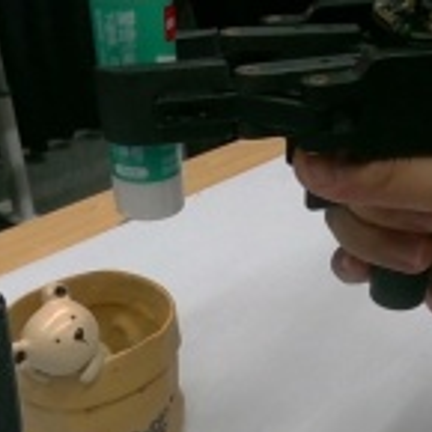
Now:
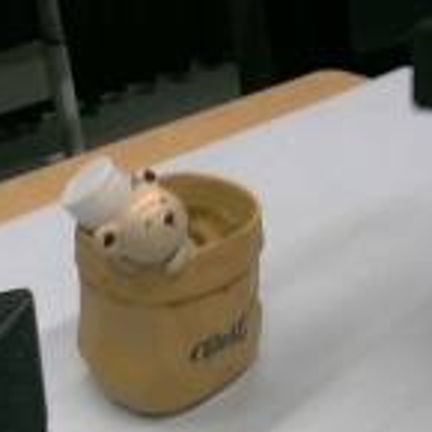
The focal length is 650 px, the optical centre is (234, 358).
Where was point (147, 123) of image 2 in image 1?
[95, 169]
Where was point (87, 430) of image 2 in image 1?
out of view
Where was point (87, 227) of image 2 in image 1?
hidden
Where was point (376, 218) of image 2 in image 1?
[302, 293]
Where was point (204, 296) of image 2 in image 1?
[121, 399]
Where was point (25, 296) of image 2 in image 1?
on the gripper
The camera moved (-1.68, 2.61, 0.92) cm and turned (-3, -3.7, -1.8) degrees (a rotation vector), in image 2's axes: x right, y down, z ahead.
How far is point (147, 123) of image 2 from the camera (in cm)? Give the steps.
In image 1: (95, 169)
Lens distortion: small
Without the rotation = (95, 169) rotated by (3, 3.7, 1.8) degrees = (143, 130)
Parallax in y = 130 - 123 = 7 px, too small to triangulate
Depth: about 232.9 cm
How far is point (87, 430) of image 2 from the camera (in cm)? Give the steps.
In image 1: out of view, so can't triangulate
Depth: about 28.2 cm
